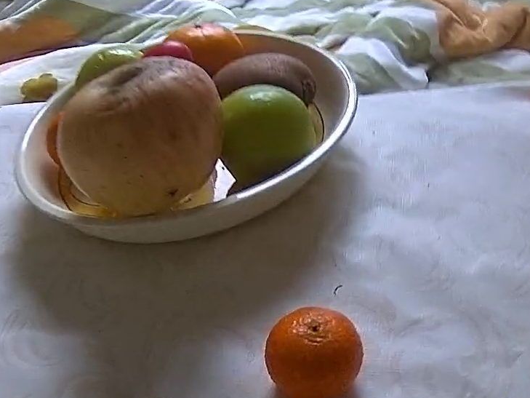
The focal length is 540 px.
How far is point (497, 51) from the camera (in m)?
0.76
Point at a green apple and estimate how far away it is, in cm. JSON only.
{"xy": [265, 132], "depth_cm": 23.8}
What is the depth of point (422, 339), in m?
0.21
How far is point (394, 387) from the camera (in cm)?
20.1
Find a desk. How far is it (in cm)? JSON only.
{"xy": [471, 241], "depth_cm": 24.9}
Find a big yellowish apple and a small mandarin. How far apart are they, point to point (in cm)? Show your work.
Big yellowish apple: at (140, 135), depth: about 18.6 cm
Small mandarin: at (315, 353), depth: about 18.4 cm
Offset in the image plane: about 10.1 cm
Depth offset = 18.6 - 18.4 = 0.2 cm
Total distance = sqrt(offset in the image plane^2 + depth offset^2) = sqrt(10.1^2 + 0.2^2) = 10.1 cm
